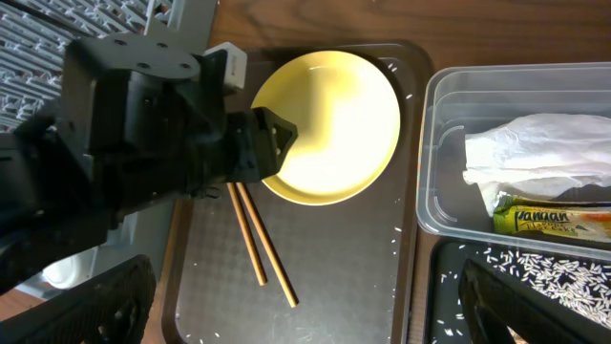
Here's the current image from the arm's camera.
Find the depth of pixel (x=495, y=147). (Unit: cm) approximately 28.5 centimeters
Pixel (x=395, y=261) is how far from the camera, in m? approximately 0.325 meters
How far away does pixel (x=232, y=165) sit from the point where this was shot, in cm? approximately 28.3 centimeters
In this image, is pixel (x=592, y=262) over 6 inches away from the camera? yes
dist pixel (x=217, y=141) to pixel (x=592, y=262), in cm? approximately 34.5 centimeters
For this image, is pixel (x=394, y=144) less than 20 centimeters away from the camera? no
